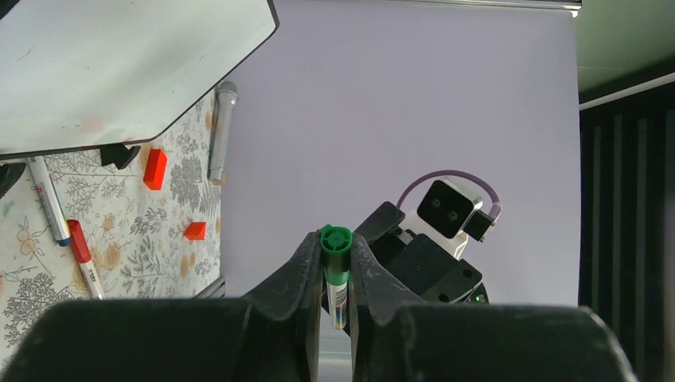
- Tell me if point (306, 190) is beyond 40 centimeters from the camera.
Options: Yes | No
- Yes
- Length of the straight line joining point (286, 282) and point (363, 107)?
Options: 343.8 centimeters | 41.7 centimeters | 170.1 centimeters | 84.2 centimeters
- 84.2 centimeters
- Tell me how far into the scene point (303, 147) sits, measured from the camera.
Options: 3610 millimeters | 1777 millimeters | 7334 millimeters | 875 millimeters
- 875 millimeters
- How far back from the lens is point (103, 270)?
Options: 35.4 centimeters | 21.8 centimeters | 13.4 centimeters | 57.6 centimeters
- 35.4 centimeters
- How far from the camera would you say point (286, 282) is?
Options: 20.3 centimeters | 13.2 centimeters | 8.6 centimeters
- 8.6 centimeters
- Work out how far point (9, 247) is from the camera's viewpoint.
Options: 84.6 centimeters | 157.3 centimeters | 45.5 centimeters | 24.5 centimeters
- 24.5 centimeters
